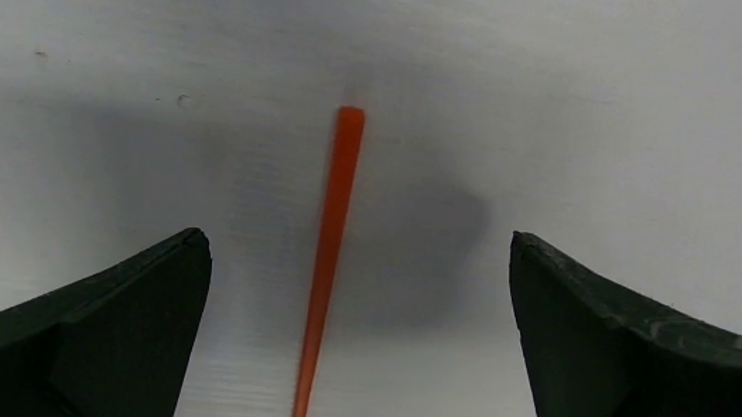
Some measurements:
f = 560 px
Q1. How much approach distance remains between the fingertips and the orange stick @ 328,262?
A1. 8 mm ahead.

